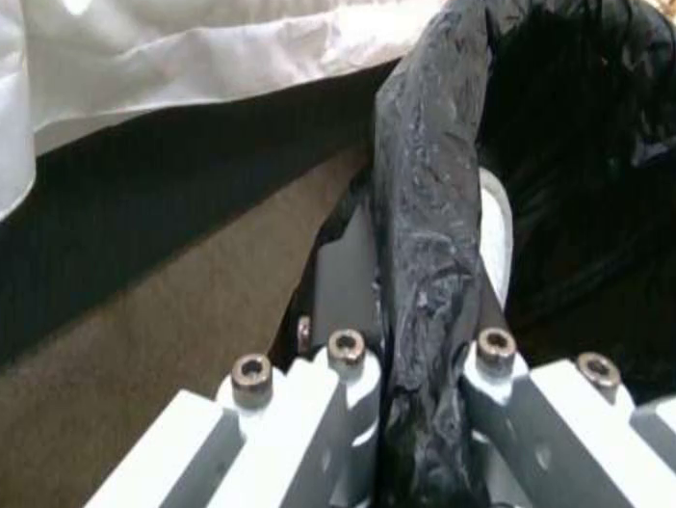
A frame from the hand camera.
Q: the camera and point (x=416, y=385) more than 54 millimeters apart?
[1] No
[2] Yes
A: 2
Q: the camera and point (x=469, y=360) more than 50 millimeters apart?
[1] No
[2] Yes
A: 2
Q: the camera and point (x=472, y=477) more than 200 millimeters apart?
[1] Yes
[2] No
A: 2
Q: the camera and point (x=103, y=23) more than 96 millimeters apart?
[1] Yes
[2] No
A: 1
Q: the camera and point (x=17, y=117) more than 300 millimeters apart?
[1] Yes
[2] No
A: 2
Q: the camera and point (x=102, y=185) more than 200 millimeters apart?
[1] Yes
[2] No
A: 1
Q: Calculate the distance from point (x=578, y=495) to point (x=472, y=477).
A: 20 millimeters.
